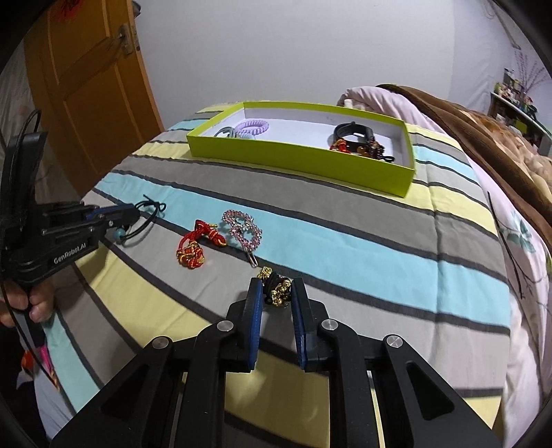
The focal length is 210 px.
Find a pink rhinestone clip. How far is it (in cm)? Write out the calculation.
Location: (243, 228)
Edge pixels: (237, 241), (257, 227)
Size in pixels = √((257 - 237)² + (241 - 227)²) = 24 px
Physical size ≈ 1.9 cm
Distance = focal length × physical size / size in pixels = 210 × 1.9 / 24 = 16.6 cm
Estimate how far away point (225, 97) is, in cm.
108.3
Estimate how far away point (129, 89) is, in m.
0.671
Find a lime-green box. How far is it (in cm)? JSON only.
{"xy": [310, 165], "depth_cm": 20.7}
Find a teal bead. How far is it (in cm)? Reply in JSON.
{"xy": [118, 235], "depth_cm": 18.0}
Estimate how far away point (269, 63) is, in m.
0.942
